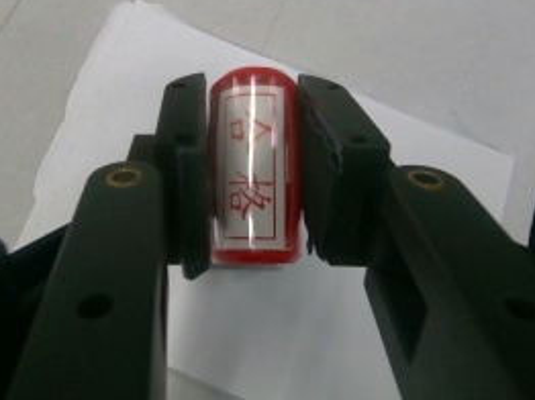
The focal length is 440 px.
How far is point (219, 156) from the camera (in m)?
0.10
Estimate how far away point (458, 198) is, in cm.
7.4
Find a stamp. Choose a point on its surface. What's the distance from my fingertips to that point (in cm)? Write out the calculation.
Where the fingertips would meet: pixel (240, 136), depth ~ 10.8 cm
Stamp: pixel (254, 164), depth ~ 10.3 cm
Ahead = object depth - fingertip depth = 10.3 - 10.8 = -0.5 cm
Right of the fingertips ~ 0.3 cm
Down from the fingertips ~ 0.7 cm
Distance = sqrt(ahead**2 + right**2 + down**2) = sqrt((-0.5)**2 + 0.3**2 + 0.7**2) = 0.9 cm
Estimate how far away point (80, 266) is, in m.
0.06
